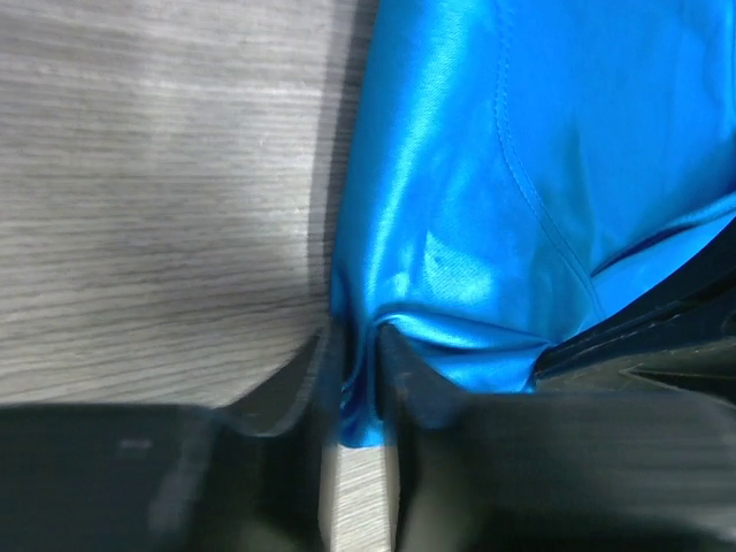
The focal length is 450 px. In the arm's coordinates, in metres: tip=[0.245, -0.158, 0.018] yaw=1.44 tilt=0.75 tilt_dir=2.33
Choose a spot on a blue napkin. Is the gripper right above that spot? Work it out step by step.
Blue napkin: at (543, 160)
Spot straight below the gripper: (358, 333)
Offset right in the image: about 0.087 m
Offset up in the image: about 0.053 m
Image right, in the arm's axes = (cos(yaw), sin(yaw)) = (cos(1.44), sin(1.44)) = (0.130, 0.991)
Image up, in the arm's axes = (-sin(yaw), cos(yaw)) = (-0.991, 0.130)
Move = offset right * image right + offset up * image up = 0.087 * (0.130, 0.991) + 0.053 * (-0.991, 0.130) = (-0.041, 0.093) m
Goal = tip + move = (0.245, -0.158) + (-0.041, 0.093) = (0.204, -0.065) m
Distance to move = sqrt((-0.041)^2 + 0.093^2) = 0.102 m
Lined up (within 0.02 m)? 0.102 >= 0.02, so no
